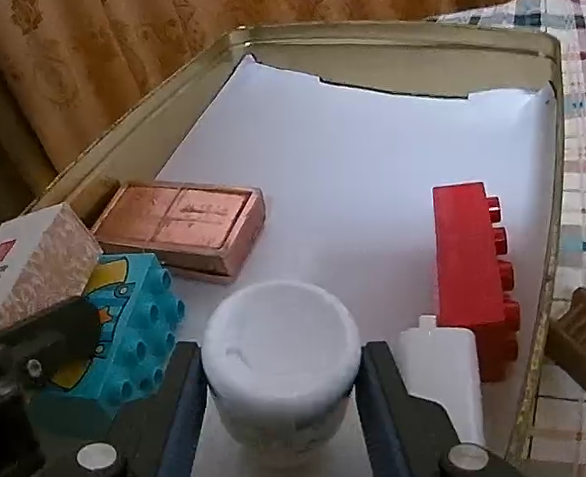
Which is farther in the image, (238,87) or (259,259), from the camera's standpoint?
(238,87)

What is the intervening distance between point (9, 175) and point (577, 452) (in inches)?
51.20

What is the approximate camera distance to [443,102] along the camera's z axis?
27.3cm

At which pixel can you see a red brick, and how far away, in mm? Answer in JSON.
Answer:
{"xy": [476, 278], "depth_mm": 146}

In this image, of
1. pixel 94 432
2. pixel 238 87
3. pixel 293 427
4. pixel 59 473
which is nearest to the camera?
pixel 59 473

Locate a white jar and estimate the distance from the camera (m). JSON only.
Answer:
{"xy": [282, 372], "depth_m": 0.101}

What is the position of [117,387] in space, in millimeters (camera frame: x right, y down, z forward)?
(-52, 45, 147)

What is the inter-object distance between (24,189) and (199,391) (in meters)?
1.260

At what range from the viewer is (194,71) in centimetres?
28.4

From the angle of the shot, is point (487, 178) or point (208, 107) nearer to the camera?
point (487, 178)

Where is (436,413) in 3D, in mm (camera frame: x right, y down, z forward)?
(27, 32, 90)

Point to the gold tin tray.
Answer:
(549, 249)

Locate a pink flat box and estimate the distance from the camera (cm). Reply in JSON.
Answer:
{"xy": [183, 223], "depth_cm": 21.7}

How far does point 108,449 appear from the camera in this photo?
0.077m

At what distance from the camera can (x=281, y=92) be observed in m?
0.301

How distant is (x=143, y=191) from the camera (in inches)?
9.35

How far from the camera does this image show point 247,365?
10.2 cm

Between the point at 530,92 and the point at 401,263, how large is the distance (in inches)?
5.23

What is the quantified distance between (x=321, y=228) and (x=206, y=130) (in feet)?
0.349

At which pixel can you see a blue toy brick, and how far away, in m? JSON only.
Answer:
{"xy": [115, 334], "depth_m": 0.158}

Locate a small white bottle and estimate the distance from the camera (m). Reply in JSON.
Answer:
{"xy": [442, 372], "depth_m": 0.118}

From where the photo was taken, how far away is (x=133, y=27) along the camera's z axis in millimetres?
728

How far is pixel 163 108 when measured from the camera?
0.270m
